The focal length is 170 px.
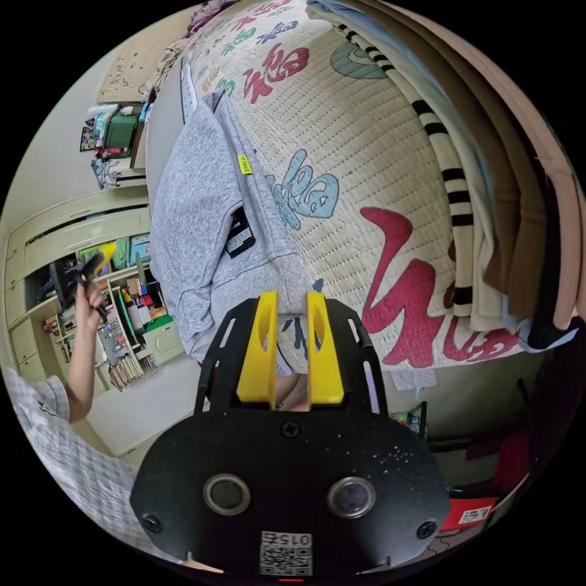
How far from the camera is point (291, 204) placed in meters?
0.21

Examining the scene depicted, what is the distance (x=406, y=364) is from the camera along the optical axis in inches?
8.39

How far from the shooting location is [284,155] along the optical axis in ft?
0.63

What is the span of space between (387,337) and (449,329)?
82 millimetres

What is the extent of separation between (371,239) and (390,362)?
0.574 ft

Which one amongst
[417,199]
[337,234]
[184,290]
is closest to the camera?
[417,199]

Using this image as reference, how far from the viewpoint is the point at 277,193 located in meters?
0.22

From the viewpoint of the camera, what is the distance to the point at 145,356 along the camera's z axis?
2106 millimetres

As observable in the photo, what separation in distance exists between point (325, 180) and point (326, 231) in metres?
0.06

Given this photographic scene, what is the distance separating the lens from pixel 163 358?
7.601 feet

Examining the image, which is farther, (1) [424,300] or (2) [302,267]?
(2) [302,267]

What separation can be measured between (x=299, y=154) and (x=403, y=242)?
174mm

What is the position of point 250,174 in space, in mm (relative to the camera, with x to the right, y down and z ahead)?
(-69, -192, 220)

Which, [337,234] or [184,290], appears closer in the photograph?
[337,234]

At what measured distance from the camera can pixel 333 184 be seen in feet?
0.59

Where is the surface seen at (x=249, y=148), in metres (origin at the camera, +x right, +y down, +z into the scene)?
(-0.074, -0.248, 0.213)

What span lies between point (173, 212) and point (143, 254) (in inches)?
125.02

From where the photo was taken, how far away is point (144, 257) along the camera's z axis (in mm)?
2320

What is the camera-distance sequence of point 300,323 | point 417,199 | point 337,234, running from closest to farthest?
point 417,199
point 337,234
point 300,323

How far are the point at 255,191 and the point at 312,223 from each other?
0.359 ft

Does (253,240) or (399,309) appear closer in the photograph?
(399,309)

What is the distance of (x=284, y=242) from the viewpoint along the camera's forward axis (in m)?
0.24

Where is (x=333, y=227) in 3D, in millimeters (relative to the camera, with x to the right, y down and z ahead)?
(46, -86, 195)
